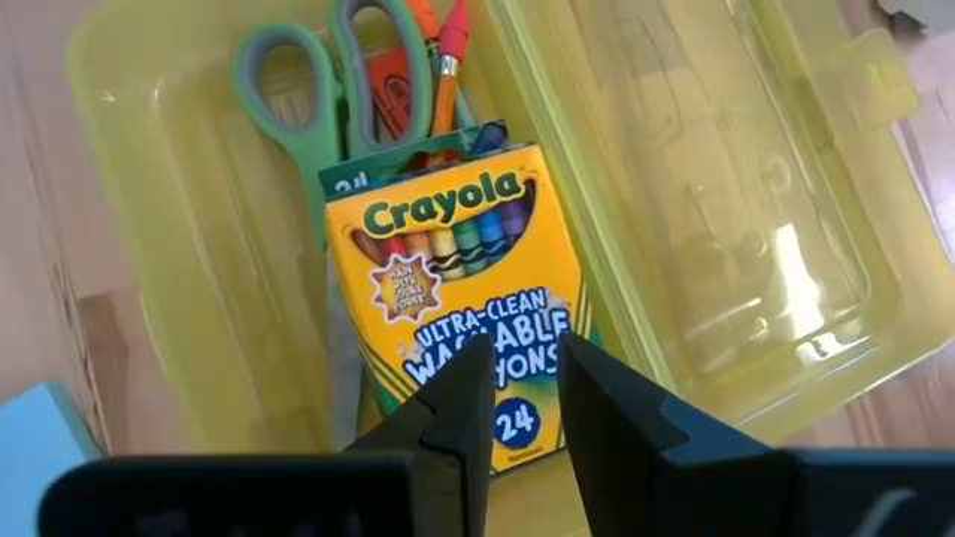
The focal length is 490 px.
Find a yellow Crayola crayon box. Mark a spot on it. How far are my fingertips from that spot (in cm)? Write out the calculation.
Where the fingertips would meet: pixel (533, 352), depth: about 10.9 cm
Yellow Crayola crayon box: pixel (458, 267), depth: about 15.4 cm
Ahead = object depth - fingertip depth = 15.4 - 10.9 = 4.5 cm
Right of the fingertips: about -1.9 cm
Down from the fingertips: about -1.9 cm
Straight-line distance = sqrt(ahead^2 + right^2 + down^2) = sqrt(4.5^2 + (-1.9)^2 + (-1.9)^2) = 5.2 cm
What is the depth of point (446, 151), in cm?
17.9
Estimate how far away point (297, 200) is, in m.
0.19
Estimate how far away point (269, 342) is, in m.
0.18
